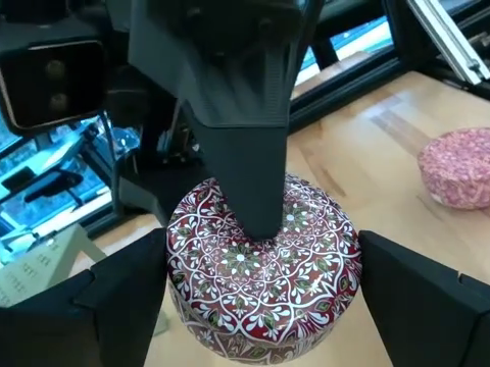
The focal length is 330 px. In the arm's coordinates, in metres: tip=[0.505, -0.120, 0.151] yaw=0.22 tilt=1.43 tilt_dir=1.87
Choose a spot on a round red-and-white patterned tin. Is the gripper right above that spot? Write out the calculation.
Round red-and-white patterned tin: at (263, 256)
Spot straight below the gripper: (261, 244)
Gap right in the image ≈ 0.003 m
Gap up in the image ≈ -0.014 m
Image right, in the arm's axes = (cos(yaw), sin(yaw)) = (cos(0.22), sin(0.22)) = (0.976, 0.218)
Image up, in the arm's axes = (-sin(yaw), cos(yaw)) = (-0.218, 0.976)
Move = gap right * image right + gap up * image up = 0.003 * (0.976, 0.218) + (-0.014) * (-0.218, 0.976) = (0.006, -0.013) m
New position = tip + move = (0.505, -0.120) + (0.006, -0.013) = (0.511, -0.133) m
Distance to move = sqrt(0.006^2 + (-0.013)^2) = 0.014 m
Lined up (within 0.02 m)? 0.014 < 0.02, so yes
